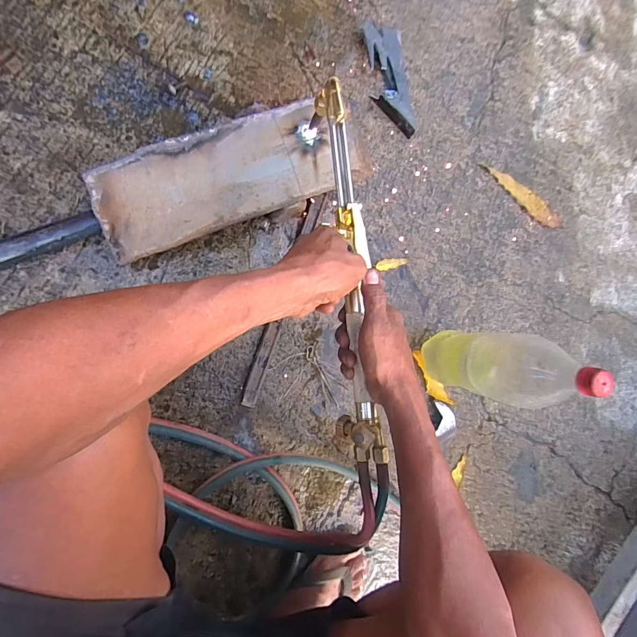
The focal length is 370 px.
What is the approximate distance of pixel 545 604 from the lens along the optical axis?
314mm

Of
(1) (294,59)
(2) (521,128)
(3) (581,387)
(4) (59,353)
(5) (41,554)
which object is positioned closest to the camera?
(4) (59,353)

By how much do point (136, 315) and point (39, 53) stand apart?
0.530 m

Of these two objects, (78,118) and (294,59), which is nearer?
(78,118)

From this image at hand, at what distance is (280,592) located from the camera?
57.3 cm

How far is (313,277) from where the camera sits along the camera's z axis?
31.4 centimetres

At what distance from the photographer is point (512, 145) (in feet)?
2.245

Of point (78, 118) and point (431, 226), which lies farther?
point (431, 226)

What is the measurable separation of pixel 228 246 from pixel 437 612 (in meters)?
0.500

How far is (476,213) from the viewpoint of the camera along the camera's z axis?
0.672 m

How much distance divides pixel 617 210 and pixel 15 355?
94.3cm

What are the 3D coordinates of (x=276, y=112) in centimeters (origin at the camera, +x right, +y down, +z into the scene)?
(-5.9, -28.9, 52.4)

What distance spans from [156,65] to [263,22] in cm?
18.0

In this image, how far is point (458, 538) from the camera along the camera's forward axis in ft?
1.011

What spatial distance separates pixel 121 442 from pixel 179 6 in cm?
62.3

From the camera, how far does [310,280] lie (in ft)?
1.026

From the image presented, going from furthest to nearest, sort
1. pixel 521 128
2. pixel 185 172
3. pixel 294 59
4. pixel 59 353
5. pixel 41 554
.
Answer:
1. pixel 521 128
2. pixel 294 59
3. pixel 185 172
4. pixel 41 554
5. pixel 59 353

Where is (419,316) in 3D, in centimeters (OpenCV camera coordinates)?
(17.5, -0.4, 65.1)

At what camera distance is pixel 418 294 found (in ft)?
2.139

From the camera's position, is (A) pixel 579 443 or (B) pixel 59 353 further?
(A) pixel 579 443

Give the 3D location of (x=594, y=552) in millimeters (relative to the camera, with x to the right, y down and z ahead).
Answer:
(531, 449, 717)

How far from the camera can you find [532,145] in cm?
69.3

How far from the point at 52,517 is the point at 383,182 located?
0.602 metres
